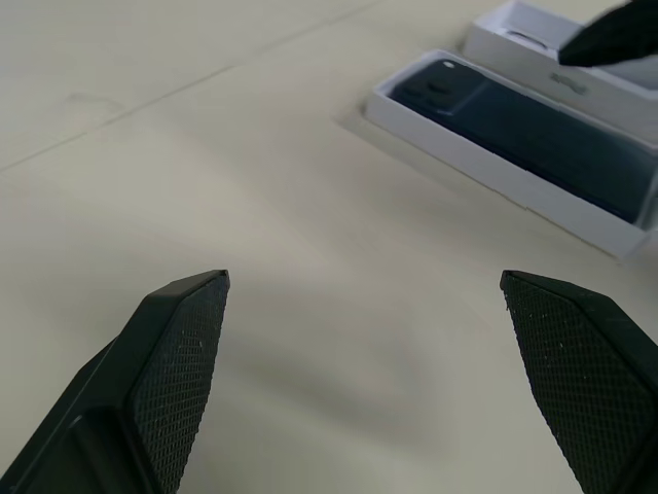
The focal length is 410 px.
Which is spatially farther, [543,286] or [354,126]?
[354,126]

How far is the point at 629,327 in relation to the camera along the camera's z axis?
0.223ft

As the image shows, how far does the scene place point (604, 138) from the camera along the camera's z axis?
247 millimetres

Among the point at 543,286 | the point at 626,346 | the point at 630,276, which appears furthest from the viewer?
the point at 630,276

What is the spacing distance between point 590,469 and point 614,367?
19mm

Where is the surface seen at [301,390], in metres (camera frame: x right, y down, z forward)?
(-0.008, 0.042, 0.121)

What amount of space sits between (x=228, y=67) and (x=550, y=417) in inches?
10.19

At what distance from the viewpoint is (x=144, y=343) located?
0.06 m

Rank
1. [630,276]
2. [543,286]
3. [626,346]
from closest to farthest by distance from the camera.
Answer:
[626,346] < [543,286] < [630,276]

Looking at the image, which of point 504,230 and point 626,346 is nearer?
point 626,346

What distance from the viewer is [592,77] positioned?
28.2 cm

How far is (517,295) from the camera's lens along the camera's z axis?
0.304 ft

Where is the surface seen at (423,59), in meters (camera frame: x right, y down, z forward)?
(0.065, -0.131, 0.278)

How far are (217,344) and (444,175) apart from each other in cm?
17.2

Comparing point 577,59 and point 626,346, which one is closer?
point 626,346

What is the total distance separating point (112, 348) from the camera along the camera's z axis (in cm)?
6.3

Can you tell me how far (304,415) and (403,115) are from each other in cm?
18.3

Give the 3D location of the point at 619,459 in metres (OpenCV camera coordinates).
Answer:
(0.045, 0.032, 0.061)

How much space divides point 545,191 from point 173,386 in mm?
211

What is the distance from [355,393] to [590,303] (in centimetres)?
7.5

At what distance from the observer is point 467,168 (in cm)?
22.7

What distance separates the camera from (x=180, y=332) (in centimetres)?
7.1

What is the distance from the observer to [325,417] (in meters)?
0.12
